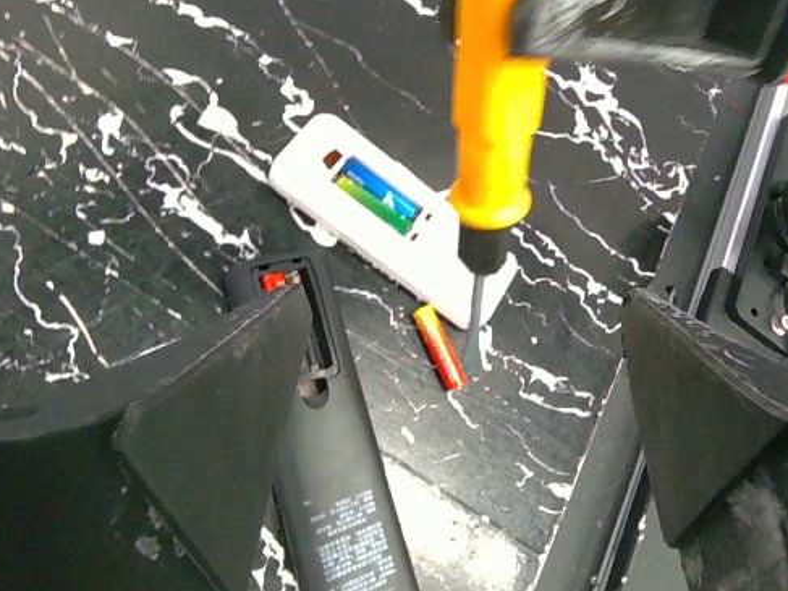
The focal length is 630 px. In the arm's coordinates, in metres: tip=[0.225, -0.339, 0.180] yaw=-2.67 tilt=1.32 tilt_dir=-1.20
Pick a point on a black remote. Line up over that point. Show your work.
Black remote: at (329, 462)
Where the gripper would land: (330, 399)
Gap right in the image ≈ 0.003 m
Gap up in the image ≈ -0.025 m
Image right, in the arm's axes = (cos(yaw), sin(yaw)) = (cos(-2.67), sin(-2.67)) = (-0.891, -0.454)
Image up, in the arm's axes = (-sin(yaw), cos(yaw)) = (0.454, -0.891)
Move = gap right × image right + gap up × image up = 0.003 × (-0.891, -0.454) + (-0.025) × (0.454, -0.891) = (-0.014, 0.021) m
New position = tip + move = (0.225, -0.339) + (-0.014, 0.021) = (0.211, -0.318) m
Length of the move = √((-0.014)² + 0.021²) = 0.025 m
Already lined up (within 0.02 m)? 0.025 ≥ 0.02, so no
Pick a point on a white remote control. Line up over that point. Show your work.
White remote control: at (355, 206)
Where the gripper would land: (330, 399)
Gap right in the image ≈ 0.001 m
Gap up in the image ≈ 0.092 m
Image right, in the arm's axes = (cos(yaw), sin(yaw)) = (cos(-2.67), sin(-2.67)) = (-0.891, -0.454)
Image up, in the arm's axes = (-sin(yaw), cos(yaw)) = (0.454, -0.891)
Move = gap right × image right + gap up × image up = 0.001 × (-0.891, -0.454) + 0.092 × (0.454, -0.891) = (0.041, -0.082) m
New position = tip + move = (0.225, -0.339) + (0.041, -0.082) = (0.266, -0.421) m
Length of the move = √(0.041² + (-0.082)²) = 0.092 m
Already lined up (within 0.02 m)? 0.092 ≥ 0.02, so no
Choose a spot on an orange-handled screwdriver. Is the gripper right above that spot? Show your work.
Orange-handled screwdriver: at (499, 41)
Where the gripper would land: (330, 399)
Gap right in the image ≈ -0.014 m (measured parallel to the ground, though from here the point appears right of the landing spot)
Gap up in the image ≈ 0.034 m
Image right, in the arm's axes = (cos(yaw), sin(yaw)) = (cos(-2.67), sin(-2.67)) = (-0.891, -0.454)
Image up, in the arm's axes = (-sin(yaw), cos(yaw)) = (0.454, -0.891)
Move = gap right × image right + gap up × image up = -0.014 × (-0.891, -0.454) + 0.034 × (0.454, -0.891) = (0.028, -0.024) m
New position = tip + move = (0.225, -0.339) + (0.028, -0.024) = (0.253, -0.363) m
Length of the move = √(0.028² + (-0.024)²) = 0.037 m
Lined up (within 0.02 m)? 0.037 ≥ 0.02, so no
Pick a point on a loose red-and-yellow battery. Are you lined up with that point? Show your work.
Loose red-and-yellow battery: at (437, 347)
Where the gripper would land: (330, 399)
Gap right in the image ≈ 0.052 m
Gap up in the image ≈ 0.031 m
Image right, in the arm's axes = (cos(yaw), sin(yaw)) = (cos(-2.67), sin(-2.67)) = (-0.891, -0.454)
Image up, in the arm's axes = (-sin(yaw), cos(yaw)) = (0.454, -0.891)
Move = gap right × image right + gap up × image up = 0.052 × (-0.891, -0.454) + 0.031 × (0.454, -0.891) = (-0.032, -0.051) m
New position = tip + move = (0.225, -0.339) + (-0.032, -0.051) = (0.193, -0.390) m
Length of the move = √((-0.032)² + (-0.051)²) = 0.060 m
Lined up (within 0.02 m)? 0.060 ≥ 0.02, so no
